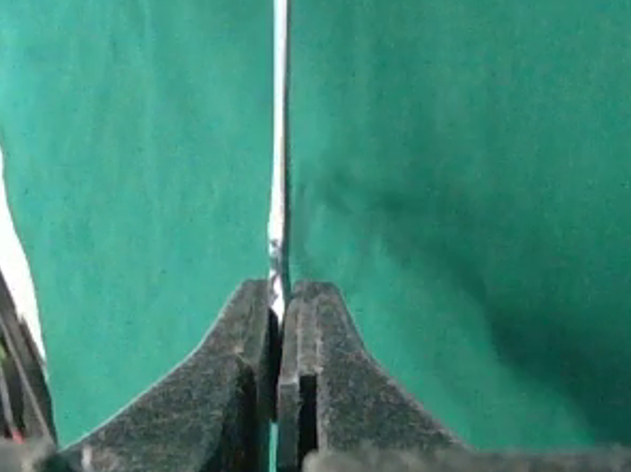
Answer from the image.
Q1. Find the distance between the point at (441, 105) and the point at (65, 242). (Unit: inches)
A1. 8.6

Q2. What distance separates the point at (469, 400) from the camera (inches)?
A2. 6.5

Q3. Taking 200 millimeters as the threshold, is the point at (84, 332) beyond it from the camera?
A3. yes

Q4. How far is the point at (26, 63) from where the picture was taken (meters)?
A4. 0.327

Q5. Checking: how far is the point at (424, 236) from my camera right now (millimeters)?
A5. 165

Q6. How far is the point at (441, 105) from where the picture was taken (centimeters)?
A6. 15.3

